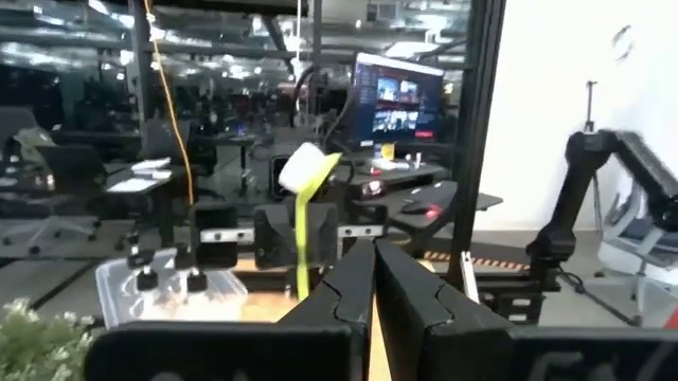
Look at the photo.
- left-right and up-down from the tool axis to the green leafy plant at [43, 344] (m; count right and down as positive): (-0.33, 0.22)
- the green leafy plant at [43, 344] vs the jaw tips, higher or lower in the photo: lower
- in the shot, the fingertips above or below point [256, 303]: above
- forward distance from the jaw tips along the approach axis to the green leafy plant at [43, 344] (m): 0.19
